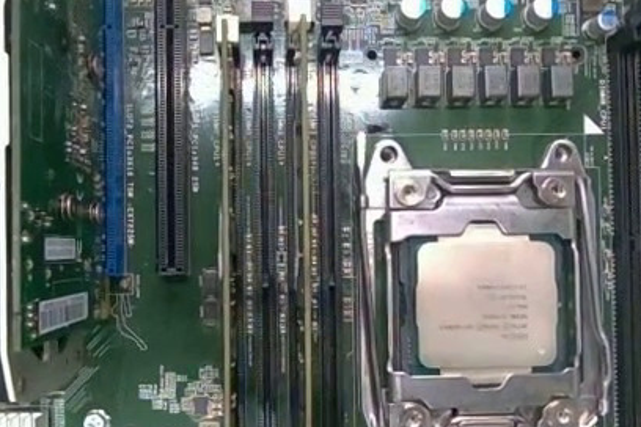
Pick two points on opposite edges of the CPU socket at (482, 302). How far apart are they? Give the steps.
Actual size ≈ 7.5 cm
Edges: (360, 302), (602, 302)
Size in pixels = 602 - 360 = 242 px
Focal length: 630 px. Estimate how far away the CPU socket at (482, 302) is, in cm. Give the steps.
Distance from the camera = focal length * actual size / size in pixels = 630 * 7.5 / 242 = 19.5 cm
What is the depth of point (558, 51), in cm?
19.9
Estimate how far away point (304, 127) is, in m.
0.192
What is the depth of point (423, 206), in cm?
19.4
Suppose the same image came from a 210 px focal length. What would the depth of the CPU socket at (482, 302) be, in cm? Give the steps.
Distance from the camera = focal length * actual size / size in pixels = 210 * 7.5 / 242 = 6.5 cm
